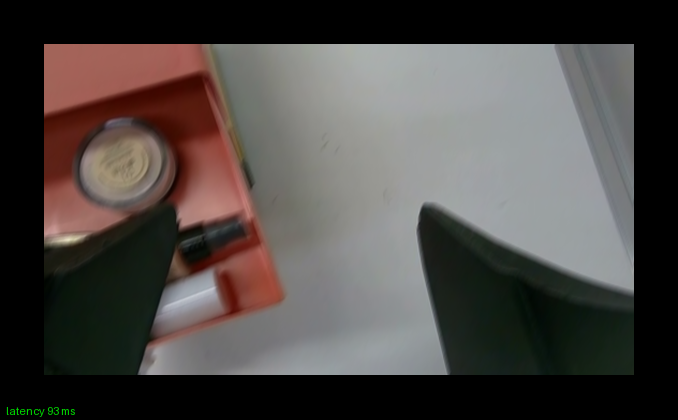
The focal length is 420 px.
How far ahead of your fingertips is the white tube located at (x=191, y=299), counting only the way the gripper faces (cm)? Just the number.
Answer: 1.4
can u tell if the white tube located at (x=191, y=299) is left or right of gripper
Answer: left
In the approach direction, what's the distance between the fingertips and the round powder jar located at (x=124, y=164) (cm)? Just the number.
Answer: 9.2
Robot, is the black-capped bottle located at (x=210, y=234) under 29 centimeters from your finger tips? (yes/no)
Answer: Yes
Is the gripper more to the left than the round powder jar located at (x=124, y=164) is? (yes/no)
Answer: No
